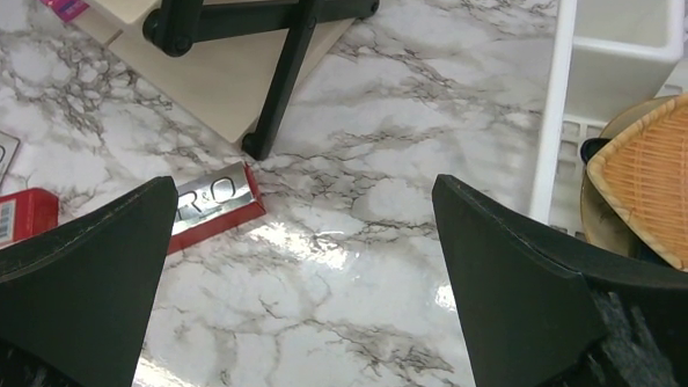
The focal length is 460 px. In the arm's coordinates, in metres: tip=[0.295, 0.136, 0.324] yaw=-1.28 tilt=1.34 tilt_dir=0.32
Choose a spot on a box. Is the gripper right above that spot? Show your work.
Box: at (28, 213)
Going straight down, the gripper lands at: (366, 296)
Error right in the picture ≈ -0.346 m
Error up in the picture ≈ 0.086 m
Picture right, in the arm's axes = (cos(yaw), sin(yaw)) = (cos(-1.28), sin(-1.28)) = (0.287, -0.958)
Picture up, in the arm's axes = (-sin(yaw), cos(yaw)) = (0.958, 0.287)
Move = error right × picture right + error up × picture up = -0.346 × (0.287, -0.958) + 0.086 × (0.958, 0.287) = (-0.017, 0.356) m
New position = tip + move = (0.295, 0.136) + (-0.017, 0.356) = (0.278, 0.492) m
Length of the move = √((-0.017)² + 0.356²) = 0.356 m
Lined up (within 0.02 m)? 0.356 ≥ 0.02, so no
